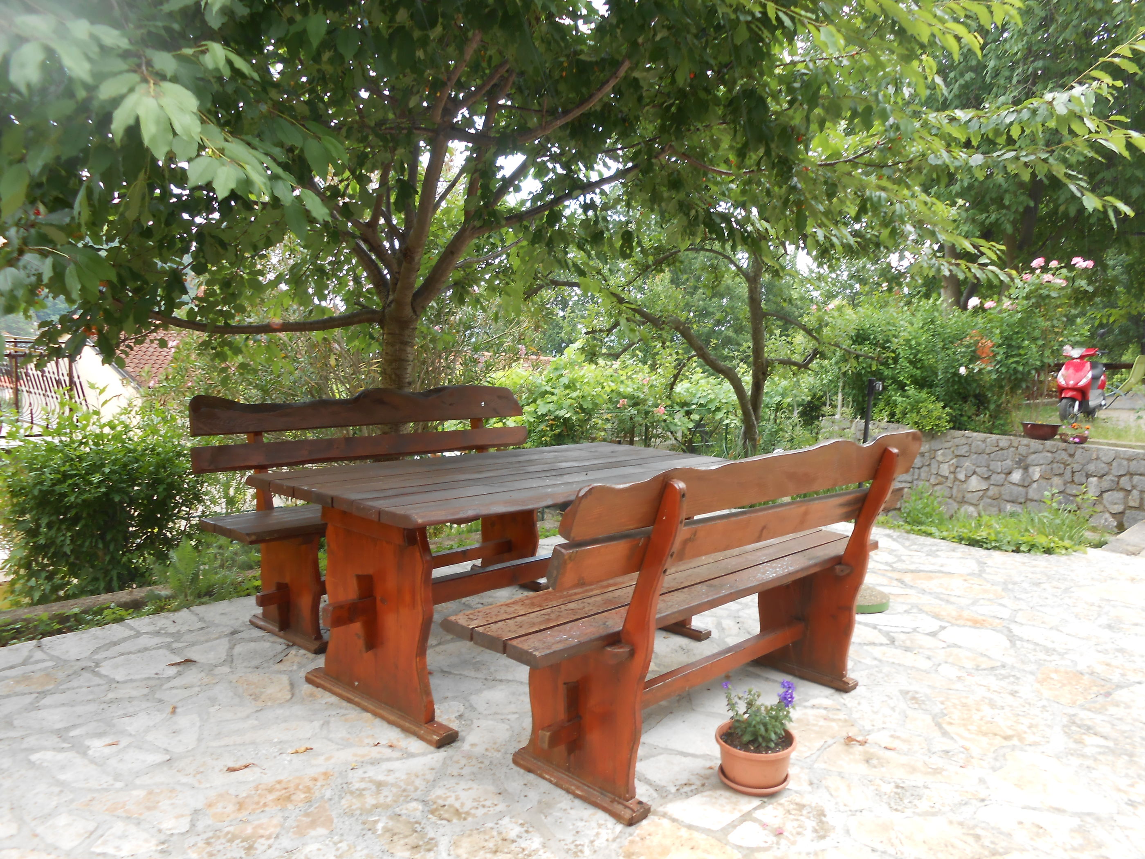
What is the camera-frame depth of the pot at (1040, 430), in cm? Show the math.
Edge pixels: (1021, 424), (1060, 427)
Physical size parallel to the image plane ≈ 33.6 cm
Size in the image = √((1060 - 1021)² + (427 - 424)²) = 39 px
Focal length ≈ 860 px
Distance = focal length · physical size / size in the image = 860 · 33.6 / 39 = 740.9 cm
